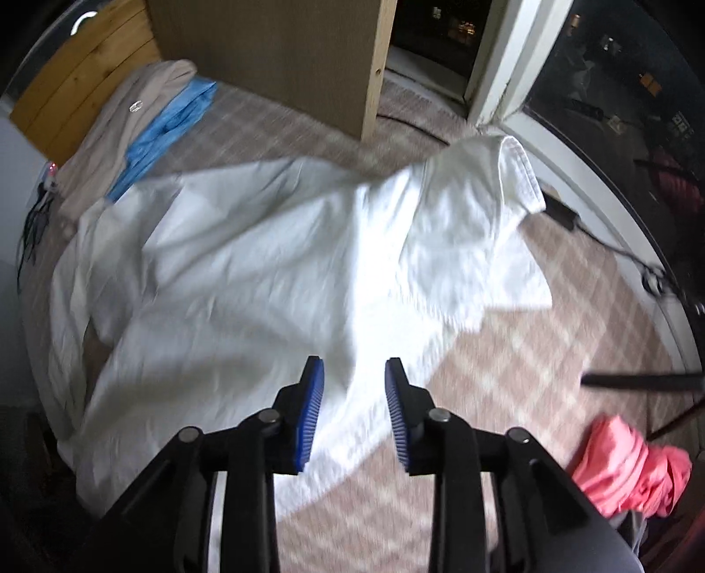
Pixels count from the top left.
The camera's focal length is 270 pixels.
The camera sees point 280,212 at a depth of 0.21 m.
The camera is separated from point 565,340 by 0.18 m.
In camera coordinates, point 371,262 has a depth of 0.20 m.
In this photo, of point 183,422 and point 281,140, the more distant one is point 281,140.
